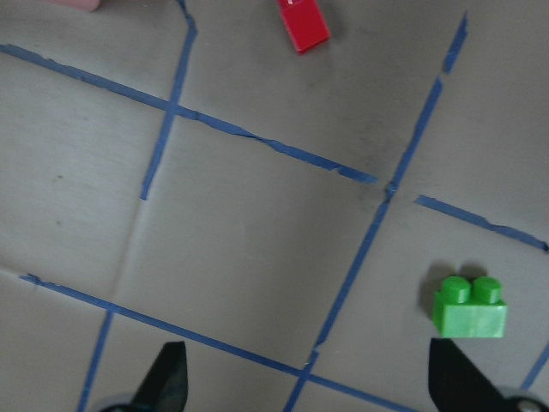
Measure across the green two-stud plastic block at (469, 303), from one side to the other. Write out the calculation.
Physical size ~ 5.6 cm
Edges: (469, 281), (469, 336)
Size in the image = 336 - 281 = 55 px
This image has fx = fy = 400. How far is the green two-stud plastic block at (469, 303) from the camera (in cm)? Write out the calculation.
Depth = focal length * physical size / size in the image = 400 * 5.6 / 55 = 40.7 cm
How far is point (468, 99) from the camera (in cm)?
37.8
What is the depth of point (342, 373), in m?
0.46
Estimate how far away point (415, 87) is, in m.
0.38
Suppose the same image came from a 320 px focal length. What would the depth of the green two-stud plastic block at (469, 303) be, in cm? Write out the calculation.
Depth = focal length * physical size / size in the image = 320 * 5.6 / 55 = 32.6 cm
